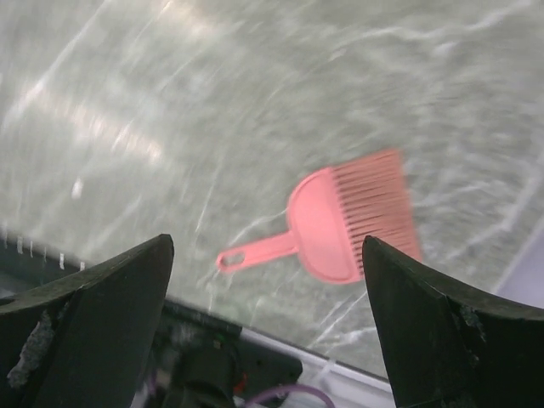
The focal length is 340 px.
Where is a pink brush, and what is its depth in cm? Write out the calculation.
Location: (354, 200)
Endpoints: (217, 261), (409, 204)
Size in the image = √((409 - 217)² + (261 - 204)²) = 200 px
Physical size ≈ 19.8 cm
Distance from the camera = focal length · physical size / size in the image = 340 · 19.8 / 200 = 33.7 cm
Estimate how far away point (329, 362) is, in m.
0.375
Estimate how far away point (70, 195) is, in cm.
31.3
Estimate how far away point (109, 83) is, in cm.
28.6
